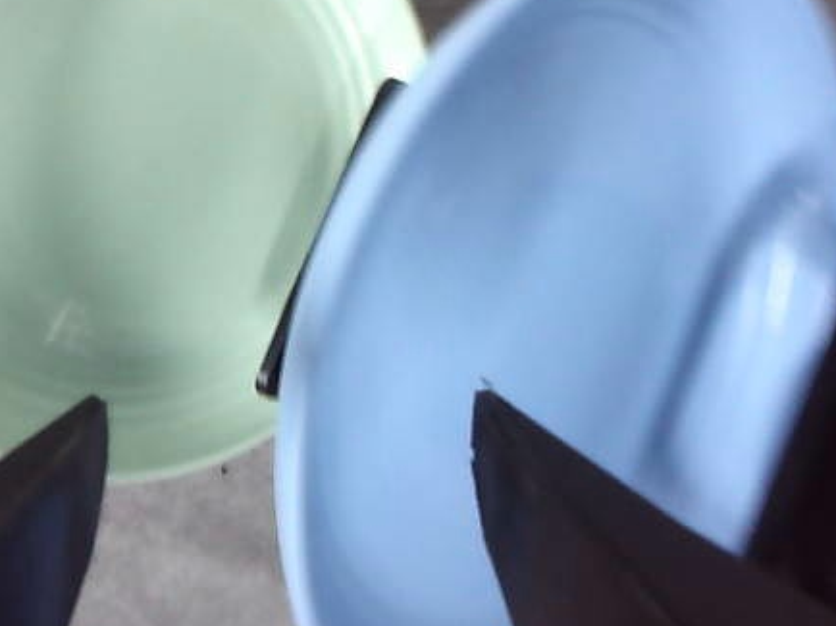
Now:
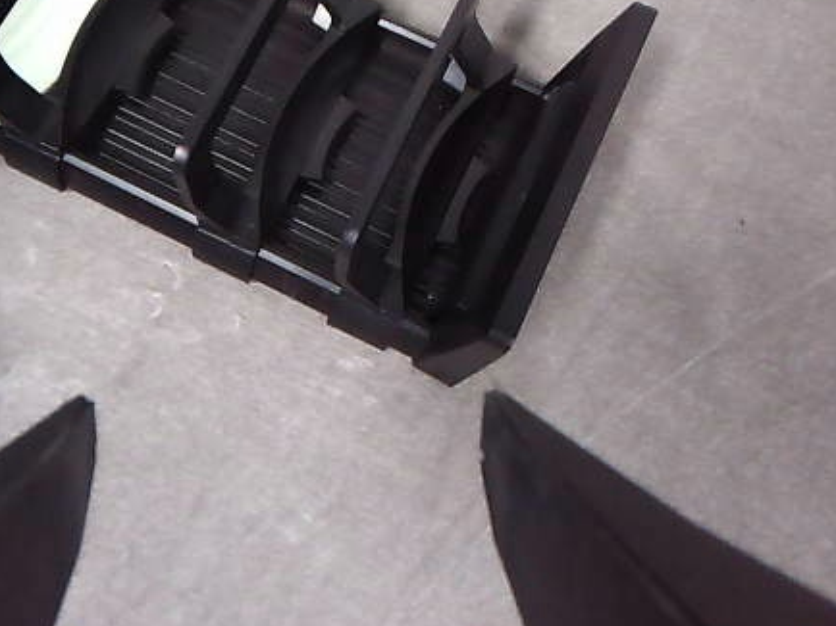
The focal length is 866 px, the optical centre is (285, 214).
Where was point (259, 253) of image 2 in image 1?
hidden
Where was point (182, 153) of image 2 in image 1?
hidden
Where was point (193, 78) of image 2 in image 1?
hidden
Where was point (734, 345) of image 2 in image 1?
out of view
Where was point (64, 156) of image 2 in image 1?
hidden
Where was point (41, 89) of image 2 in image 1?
hidden
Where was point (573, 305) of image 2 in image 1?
out of view
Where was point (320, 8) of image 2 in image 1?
hidden
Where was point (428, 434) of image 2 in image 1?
out of view
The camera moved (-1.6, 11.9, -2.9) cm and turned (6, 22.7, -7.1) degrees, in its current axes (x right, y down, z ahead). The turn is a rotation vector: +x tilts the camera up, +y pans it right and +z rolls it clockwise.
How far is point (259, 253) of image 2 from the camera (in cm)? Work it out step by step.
Match in image 1: hidden, so can't triangulate
Depth by eye: about 30.0 cm
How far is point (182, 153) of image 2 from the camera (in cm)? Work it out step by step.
Match in image 1: hidden, so can't triangulate
Depth by eye: about 24.8 cm
